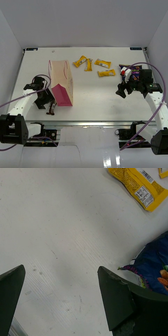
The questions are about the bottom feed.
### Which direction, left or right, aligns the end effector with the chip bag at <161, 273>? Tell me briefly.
Relative to my fingers, the chip bag at <161, 273> is on my right.

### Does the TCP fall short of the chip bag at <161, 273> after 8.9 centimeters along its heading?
no

